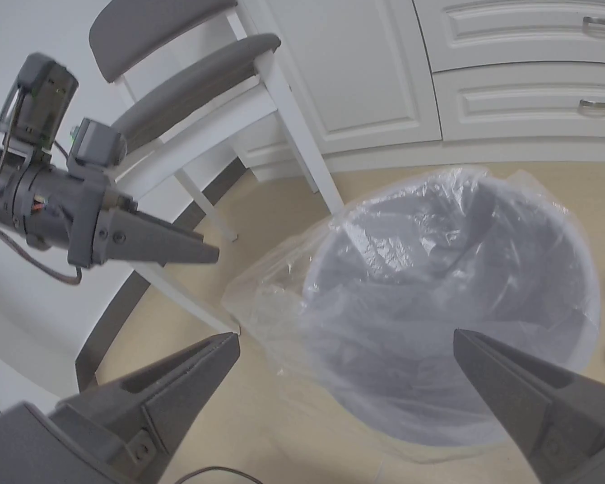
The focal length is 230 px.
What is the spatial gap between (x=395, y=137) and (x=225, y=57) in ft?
1.656

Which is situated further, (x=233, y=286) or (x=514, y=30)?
(x=233, y=286)

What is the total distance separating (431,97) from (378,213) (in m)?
0.424

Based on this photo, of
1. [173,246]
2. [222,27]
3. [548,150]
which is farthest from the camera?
[222,27]

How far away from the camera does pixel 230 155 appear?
1.143 m

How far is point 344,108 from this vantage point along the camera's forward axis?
22.58 inches

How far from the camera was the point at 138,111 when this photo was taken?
219mm

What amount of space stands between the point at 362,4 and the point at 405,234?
50.6cm

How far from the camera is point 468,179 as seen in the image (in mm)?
186

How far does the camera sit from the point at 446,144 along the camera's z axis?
0.509 m

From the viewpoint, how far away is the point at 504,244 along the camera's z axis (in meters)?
0.157

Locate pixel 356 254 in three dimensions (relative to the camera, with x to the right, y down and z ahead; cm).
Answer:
(5.3, 1.3, 22.5)

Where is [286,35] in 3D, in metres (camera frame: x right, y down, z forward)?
(-0.062, -0.522, 0.473)

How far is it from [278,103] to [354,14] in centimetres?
36.1

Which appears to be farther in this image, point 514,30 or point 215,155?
point 215,155

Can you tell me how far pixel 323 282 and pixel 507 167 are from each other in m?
0.594

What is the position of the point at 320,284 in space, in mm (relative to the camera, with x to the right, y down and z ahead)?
(16, 38, 206)

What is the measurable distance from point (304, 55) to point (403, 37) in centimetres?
25.6

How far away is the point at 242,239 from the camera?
2.586 feet

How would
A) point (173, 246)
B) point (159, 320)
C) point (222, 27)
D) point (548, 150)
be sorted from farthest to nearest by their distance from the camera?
point (159, 320) → point (222, 27) → point (548, 150) → point (173, 246)

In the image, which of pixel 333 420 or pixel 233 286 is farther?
pixel 233 286

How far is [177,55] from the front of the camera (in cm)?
66.0

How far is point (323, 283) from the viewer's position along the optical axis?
8.19 inches
